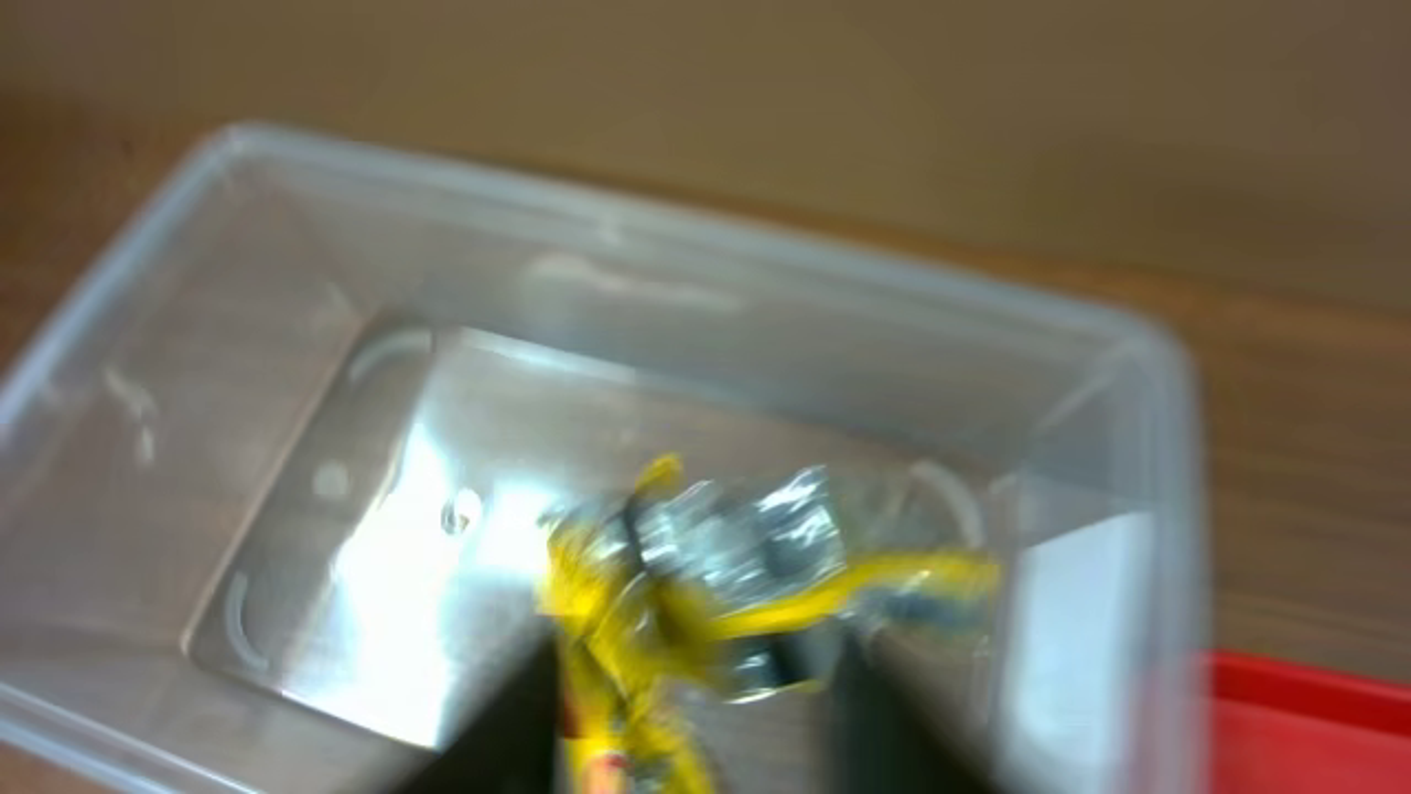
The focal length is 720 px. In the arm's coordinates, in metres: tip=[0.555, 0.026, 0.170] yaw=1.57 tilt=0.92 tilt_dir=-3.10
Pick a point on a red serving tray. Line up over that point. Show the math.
Red serving tray: at (1310, 724)
Spot straight below the gripper: (728, 717)
Gap right in the picture ≈ 0.196 m
Gap up in the picture ≈ -0.001 m
Picture right, in the arm's axes = (cos(yaw), sin(yaw)) = (cos(1.57), sin(1.57)) = (0.001, 1.000)
Picture up, in the arm's axes = (-sin(yaw), cos(yaw)) = (-1.000, 0.001)
Move = gap right × picture right + gap up × picture up = 0.196 × (0.001, 1.000) + (-0.001) × (-1.000, 0.001) = (0.001, 0.196) m
New position = tip + move = (0.555, 0.026) + (0.001, 0.196) = (0.556, 0.222) m
Distance to move = √(0.001² + 0.196²) = 0.196 m
Already lined up (within 0.02 m)? 0.196 ≥ 0.02, so no
